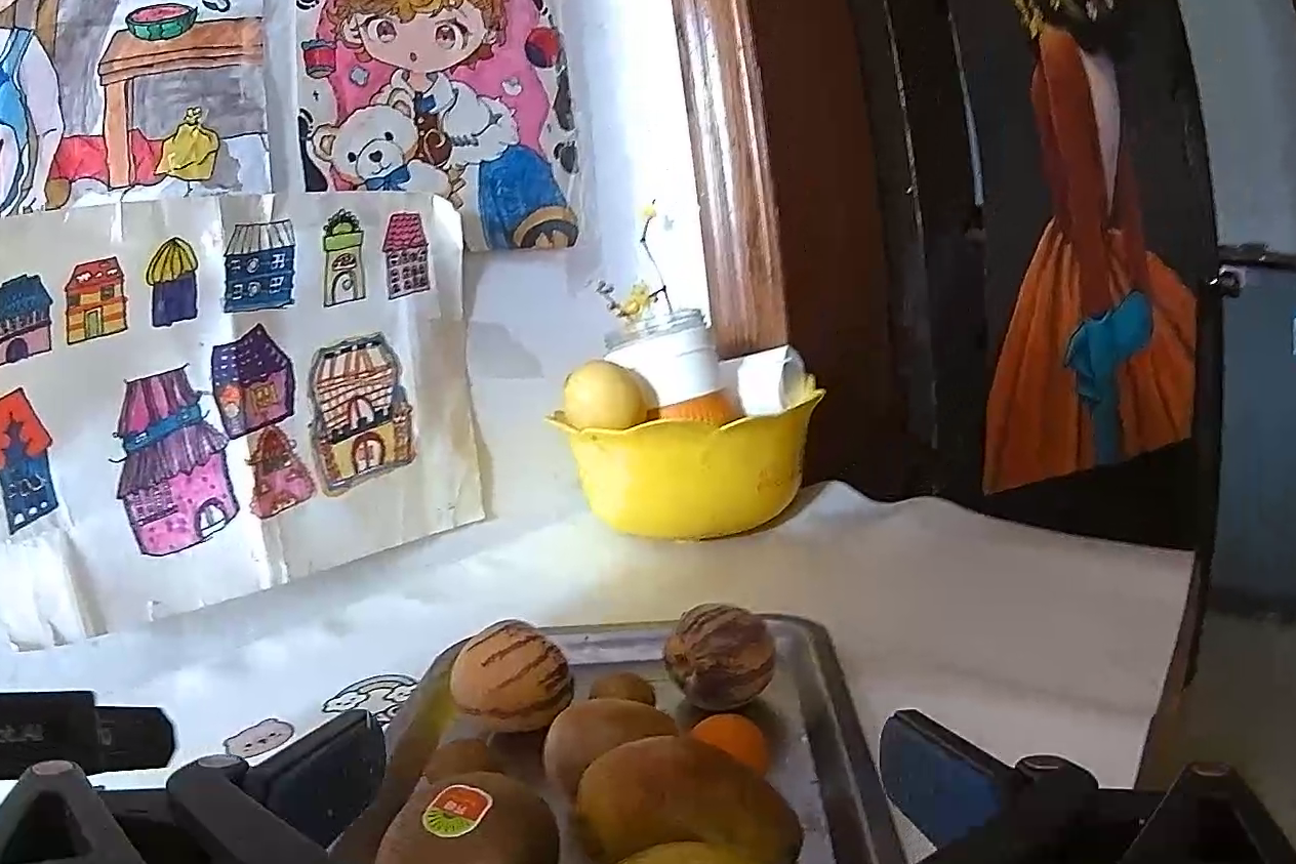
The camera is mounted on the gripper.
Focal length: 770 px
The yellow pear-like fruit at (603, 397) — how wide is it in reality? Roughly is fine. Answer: I'd say 5 centimeters.
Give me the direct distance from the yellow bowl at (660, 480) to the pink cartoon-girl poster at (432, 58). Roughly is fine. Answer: 38 centimeters or so.
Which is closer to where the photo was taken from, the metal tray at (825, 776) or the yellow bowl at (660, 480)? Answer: Going with the metal tray.
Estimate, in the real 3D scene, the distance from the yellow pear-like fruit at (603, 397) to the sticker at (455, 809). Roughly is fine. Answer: About 34 centimeters apart.
